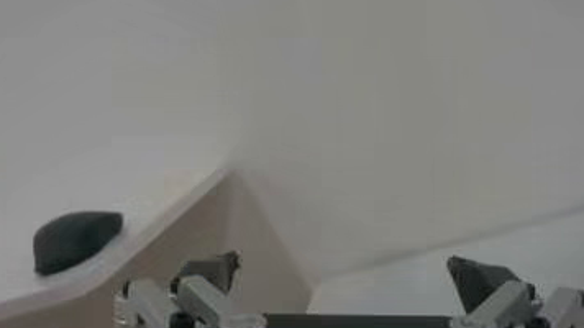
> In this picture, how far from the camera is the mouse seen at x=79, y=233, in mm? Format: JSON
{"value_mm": 487}
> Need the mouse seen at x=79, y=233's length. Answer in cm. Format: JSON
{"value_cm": 8.8}
